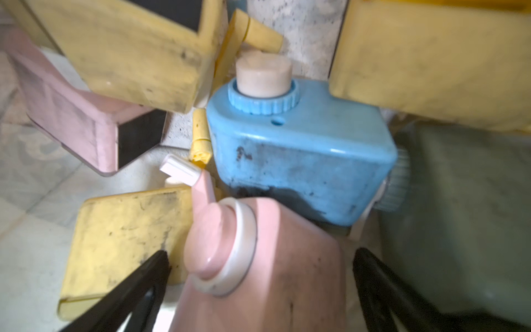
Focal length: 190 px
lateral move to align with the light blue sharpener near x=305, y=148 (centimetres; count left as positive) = -1.7
